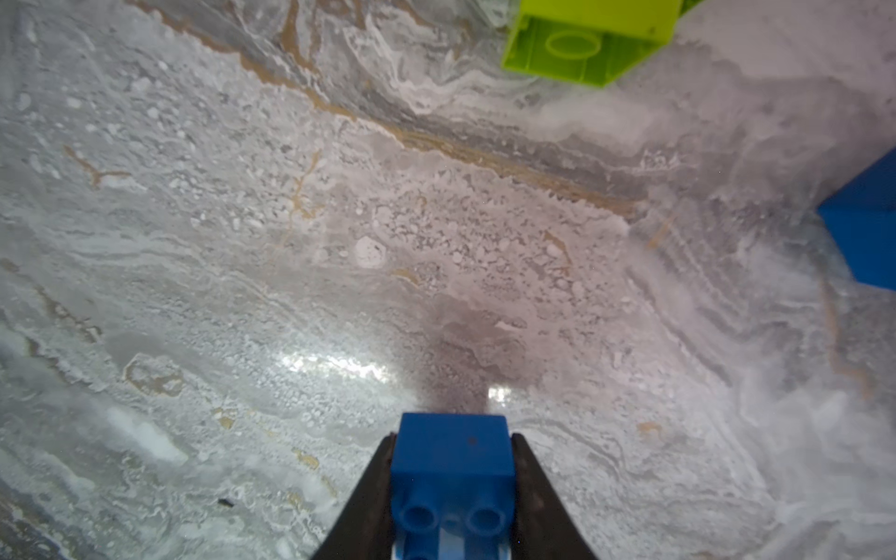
<question>by how far is the lime-green lego located at (580, 41) above or below the gripper axis in the wrist cam image
Measure in inches. Round it. Return JSON. Use signs: + is down.</question>
<answer>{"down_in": -4}</answer>
<question>left or right of the jaws: the lime-green lego located at (580, 41)
Return JSON.</question>
<answer>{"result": "right"}</answer>
